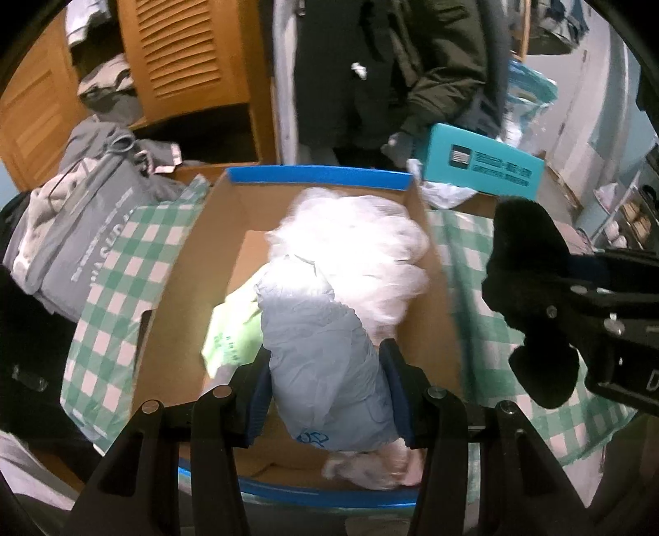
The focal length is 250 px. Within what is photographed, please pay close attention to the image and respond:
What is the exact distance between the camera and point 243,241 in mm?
345

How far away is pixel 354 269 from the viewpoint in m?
0.195

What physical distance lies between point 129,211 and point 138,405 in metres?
0.442

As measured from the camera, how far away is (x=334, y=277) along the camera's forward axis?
0.190 metres

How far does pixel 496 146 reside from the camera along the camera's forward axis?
42.2cm

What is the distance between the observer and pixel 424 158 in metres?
0.488

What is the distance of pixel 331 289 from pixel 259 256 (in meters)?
0.244

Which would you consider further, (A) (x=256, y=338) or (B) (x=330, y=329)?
(A) (x=256, y=338)

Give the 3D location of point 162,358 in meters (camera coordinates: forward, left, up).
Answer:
(0.170, 0.139, -0.067)

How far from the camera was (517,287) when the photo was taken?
8.1 centimetres

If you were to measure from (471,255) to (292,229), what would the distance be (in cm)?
25.7

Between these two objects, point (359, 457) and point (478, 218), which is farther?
point (478, 218)

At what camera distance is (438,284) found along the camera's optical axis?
186 mm

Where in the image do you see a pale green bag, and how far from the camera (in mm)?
(233, 330), 266 mm

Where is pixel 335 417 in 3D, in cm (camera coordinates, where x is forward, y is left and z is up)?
(8.3, -0.2, -5.1)

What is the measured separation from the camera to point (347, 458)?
0.472 feet

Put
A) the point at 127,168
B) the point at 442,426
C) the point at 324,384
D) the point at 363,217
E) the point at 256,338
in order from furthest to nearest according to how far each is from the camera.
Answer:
1. the point at 127,168
2. the point at 256,338
3. the point at 363,217
4. the point at 324,384
5. the point at 442,426

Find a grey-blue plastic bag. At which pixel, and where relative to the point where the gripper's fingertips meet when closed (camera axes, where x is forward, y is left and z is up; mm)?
[325, 355], offset (-44, 1, 7)

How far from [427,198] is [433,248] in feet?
1.227

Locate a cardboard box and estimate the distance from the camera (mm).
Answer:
(317,175), 271 mm
